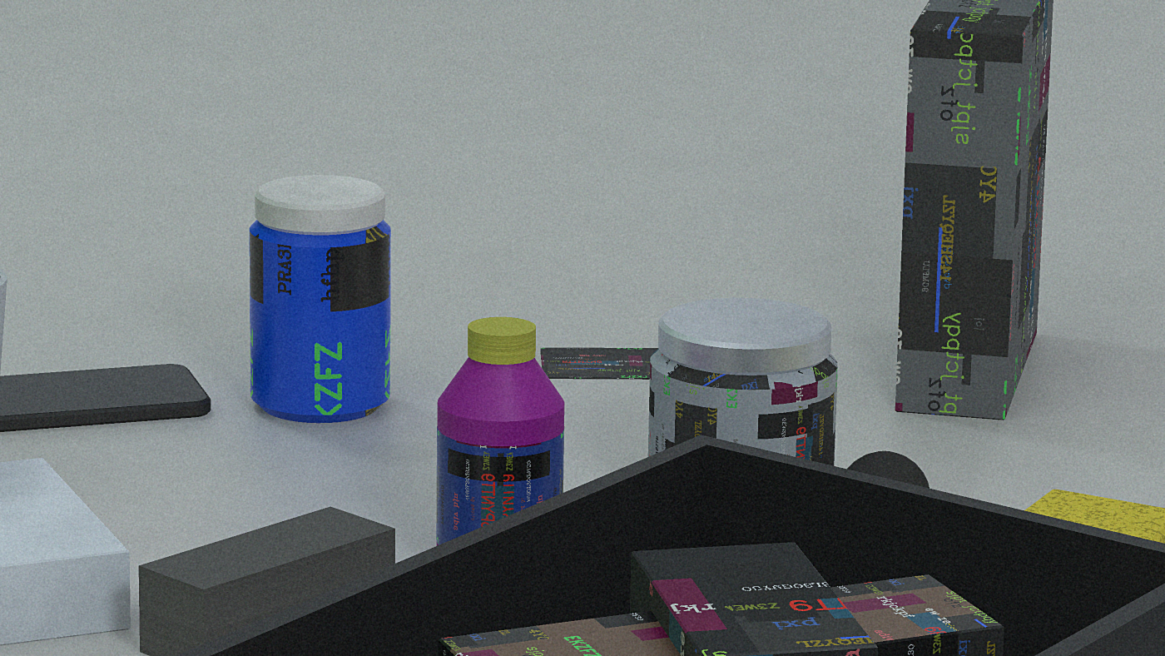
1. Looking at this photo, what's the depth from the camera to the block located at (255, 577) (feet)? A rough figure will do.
6
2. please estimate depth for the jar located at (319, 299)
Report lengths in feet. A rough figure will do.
7
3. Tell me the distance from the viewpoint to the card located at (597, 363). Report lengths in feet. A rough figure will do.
7
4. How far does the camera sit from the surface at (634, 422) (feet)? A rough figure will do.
7
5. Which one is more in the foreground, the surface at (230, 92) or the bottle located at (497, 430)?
bottle located at (497, 430)
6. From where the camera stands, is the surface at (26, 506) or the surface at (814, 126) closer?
surface at (26, 506)
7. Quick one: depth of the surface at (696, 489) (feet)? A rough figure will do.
6
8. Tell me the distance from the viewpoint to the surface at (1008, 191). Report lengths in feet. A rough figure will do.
7
